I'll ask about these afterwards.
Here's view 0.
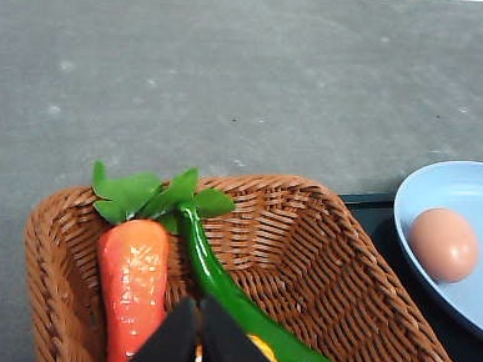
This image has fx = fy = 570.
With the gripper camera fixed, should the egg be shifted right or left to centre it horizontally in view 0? Left.
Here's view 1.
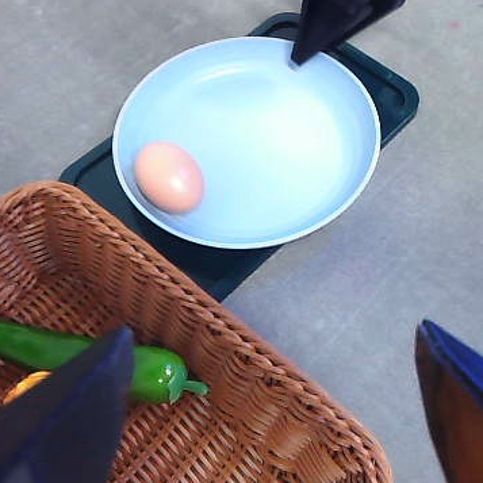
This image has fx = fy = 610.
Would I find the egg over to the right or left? Left.
